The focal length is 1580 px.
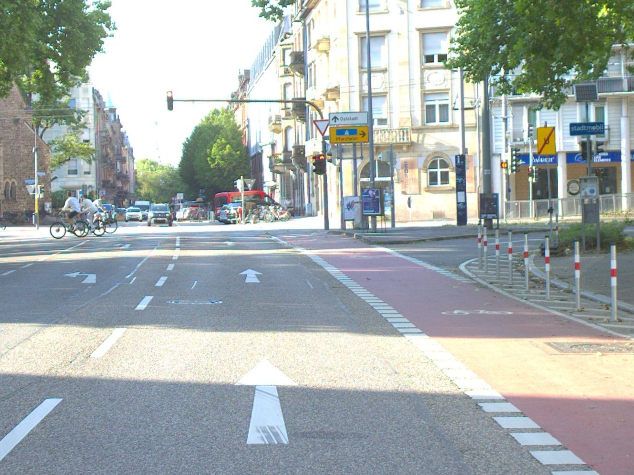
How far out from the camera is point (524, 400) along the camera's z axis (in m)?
11.7

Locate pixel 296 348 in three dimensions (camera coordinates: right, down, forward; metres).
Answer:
(-0.19, 1.07, 15.44)

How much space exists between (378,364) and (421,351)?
1367mm

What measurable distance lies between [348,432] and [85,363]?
181 inches

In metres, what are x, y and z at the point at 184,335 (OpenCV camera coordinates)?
(-1.41, 1.04, 16.79)

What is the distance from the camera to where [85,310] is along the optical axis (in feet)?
65.5

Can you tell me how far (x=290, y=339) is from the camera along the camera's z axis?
16241mm

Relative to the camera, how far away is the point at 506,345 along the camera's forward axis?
15659 millimetres

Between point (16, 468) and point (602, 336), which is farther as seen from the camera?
point (602, 336)

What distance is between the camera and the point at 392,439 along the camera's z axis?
9.80 metres

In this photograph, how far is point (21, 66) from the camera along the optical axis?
7068cm

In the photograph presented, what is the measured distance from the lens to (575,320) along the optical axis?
18.8 metres

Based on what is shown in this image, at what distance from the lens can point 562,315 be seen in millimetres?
19656

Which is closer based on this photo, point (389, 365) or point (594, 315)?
point (389, 365)

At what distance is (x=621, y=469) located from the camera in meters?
8.74

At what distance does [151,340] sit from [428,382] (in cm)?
416

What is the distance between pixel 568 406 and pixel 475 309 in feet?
30.4

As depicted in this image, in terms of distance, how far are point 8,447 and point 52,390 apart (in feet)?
9.08

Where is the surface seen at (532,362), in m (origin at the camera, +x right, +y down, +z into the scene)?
(1.93, 1.11, 14.25)

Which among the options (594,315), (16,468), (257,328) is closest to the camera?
(16,468)

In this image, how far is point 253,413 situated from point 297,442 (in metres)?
1.33

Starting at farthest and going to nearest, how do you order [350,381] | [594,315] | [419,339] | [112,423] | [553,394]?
[594,315], [419,339], [350,381], [553,394], [112,423]
